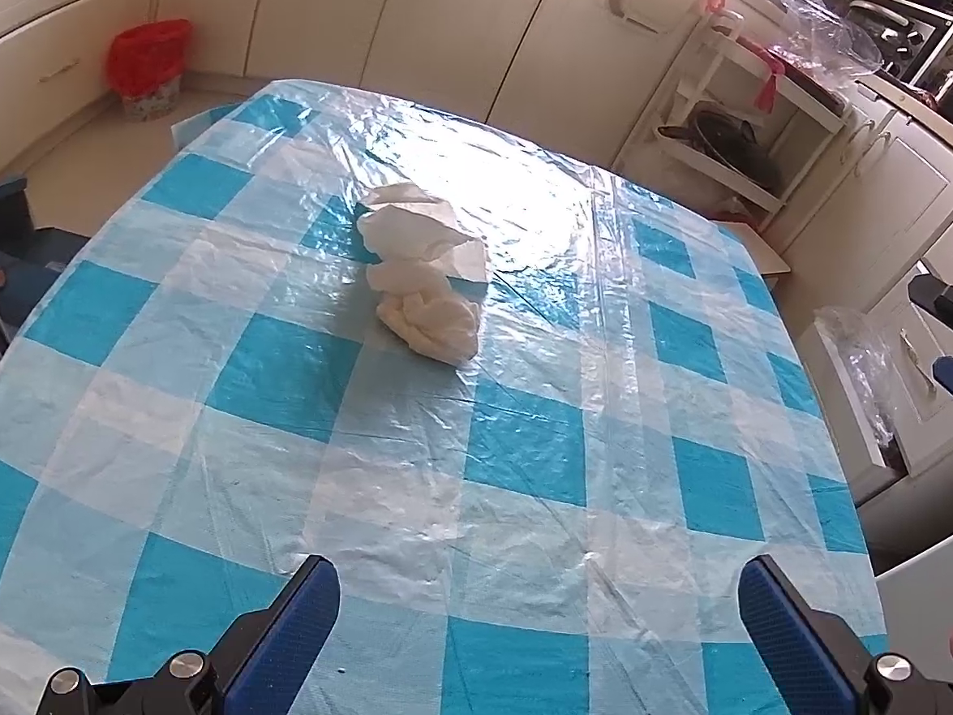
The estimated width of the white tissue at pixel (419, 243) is 5.7 centimetres.
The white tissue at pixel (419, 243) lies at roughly 21.6 centimetres from the camera.
